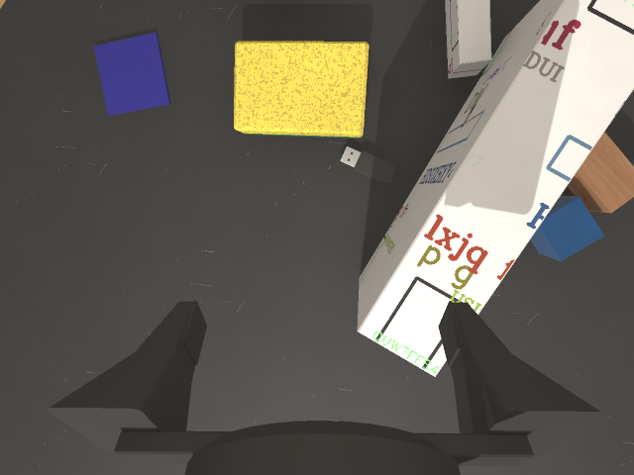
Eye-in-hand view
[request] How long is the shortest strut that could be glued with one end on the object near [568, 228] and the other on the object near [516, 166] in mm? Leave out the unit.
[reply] 33
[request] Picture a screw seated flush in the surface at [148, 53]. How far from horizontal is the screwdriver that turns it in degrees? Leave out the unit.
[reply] 90
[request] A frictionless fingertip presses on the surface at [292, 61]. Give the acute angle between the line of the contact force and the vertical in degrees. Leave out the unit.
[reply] 0
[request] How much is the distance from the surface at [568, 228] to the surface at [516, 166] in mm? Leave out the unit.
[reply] 111
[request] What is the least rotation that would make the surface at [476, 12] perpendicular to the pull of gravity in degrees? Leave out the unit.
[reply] 0
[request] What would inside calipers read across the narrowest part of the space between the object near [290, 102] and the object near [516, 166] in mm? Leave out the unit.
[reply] 53
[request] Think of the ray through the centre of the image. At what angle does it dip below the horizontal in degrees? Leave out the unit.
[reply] 79
